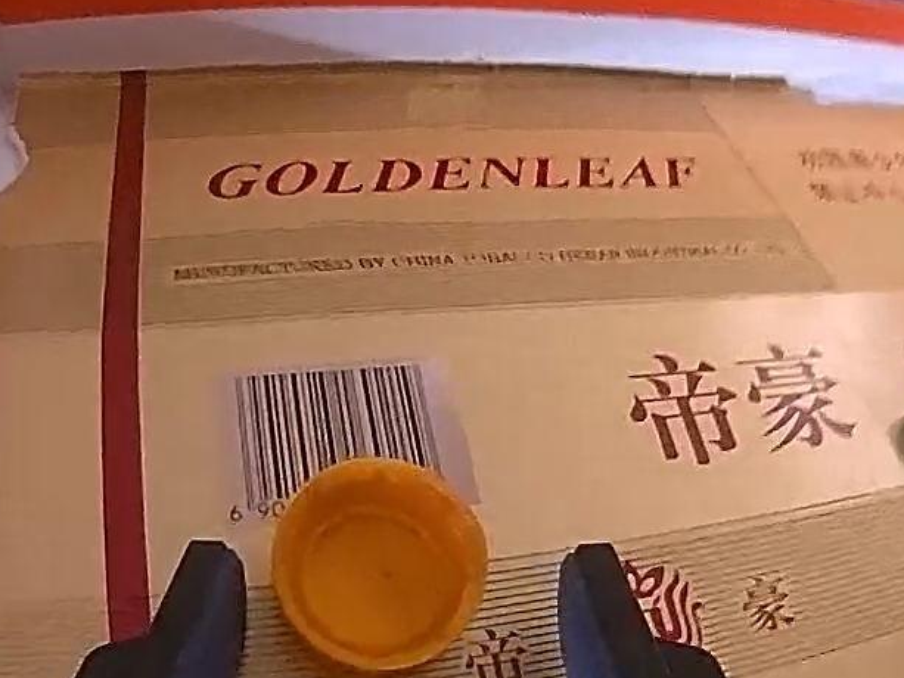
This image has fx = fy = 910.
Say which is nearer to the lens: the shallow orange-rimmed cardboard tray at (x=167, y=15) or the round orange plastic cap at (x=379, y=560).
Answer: The round orange plastic cap, I think.
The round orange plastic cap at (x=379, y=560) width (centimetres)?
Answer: About 3.0 cm, judging by the image.
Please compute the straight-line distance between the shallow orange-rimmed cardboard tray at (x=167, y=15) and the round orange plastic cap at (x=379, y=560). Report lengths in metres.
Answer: They're about 0.138 m apart.
